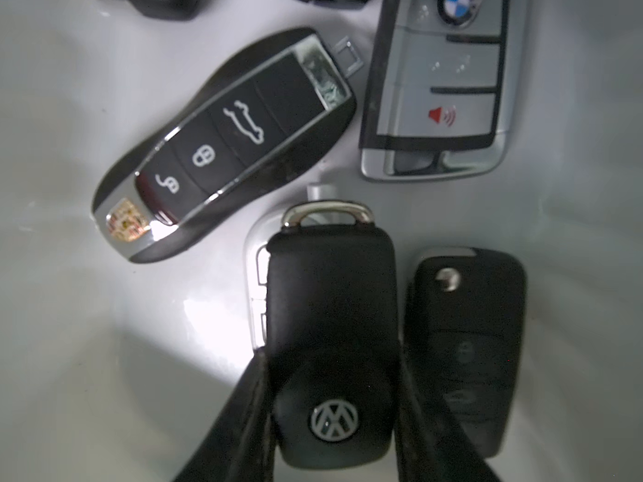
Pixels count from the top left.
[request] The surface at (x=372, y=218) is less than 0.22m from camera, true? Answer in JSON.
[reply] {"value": true}
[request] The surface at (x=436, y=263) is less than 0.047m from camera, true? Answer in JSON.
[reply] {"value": false}
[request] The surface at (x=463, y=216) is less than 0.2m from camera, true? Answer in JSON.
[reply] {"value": true}
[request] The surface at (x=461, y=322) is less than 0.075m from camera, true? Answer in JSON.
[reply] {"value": false}
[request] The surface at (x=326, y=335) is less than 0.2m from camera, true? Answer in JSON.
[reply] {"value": true}
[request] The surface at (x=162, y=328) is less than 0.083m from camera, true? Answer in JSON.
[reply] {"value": false}
